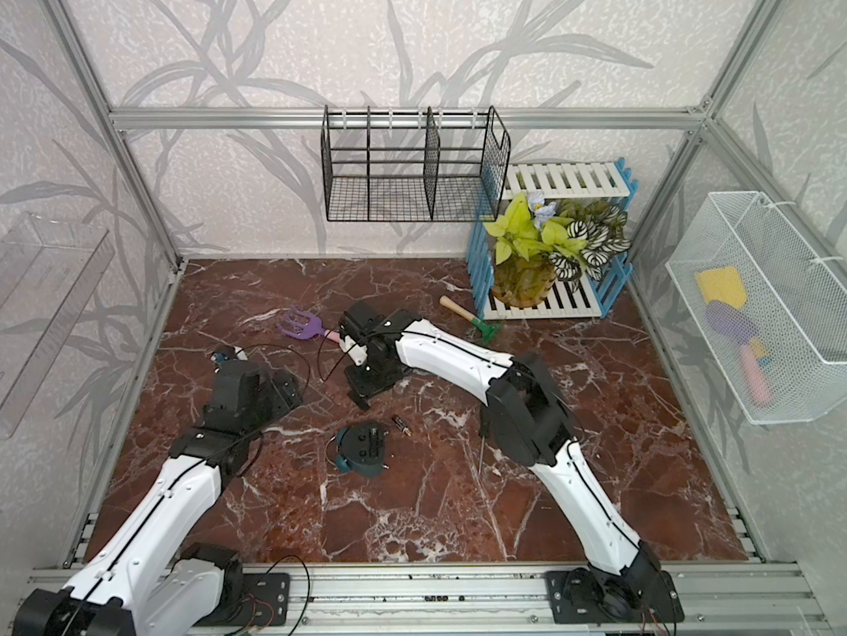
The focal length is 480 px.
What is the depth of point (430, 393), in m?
0.99
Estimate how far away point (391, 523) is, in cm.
82.9
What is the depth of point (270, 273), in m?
1.21
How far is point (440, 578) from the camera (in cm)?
78.1
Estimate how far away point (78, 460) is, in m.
0.90
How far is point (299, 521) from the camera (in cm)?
83.0
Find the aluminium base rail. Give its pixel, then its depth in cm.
(312, 597), 76.6 cm
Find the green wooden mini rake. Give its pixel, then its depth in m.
(487, 331), 1.088 m
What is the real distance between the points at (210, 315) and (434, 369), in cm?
64.2
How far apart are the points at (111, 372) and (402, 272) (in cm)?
68.8
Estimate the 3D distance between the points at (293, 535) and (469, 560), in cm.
29.6
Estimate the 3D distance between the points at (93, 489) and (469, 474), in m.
0.71
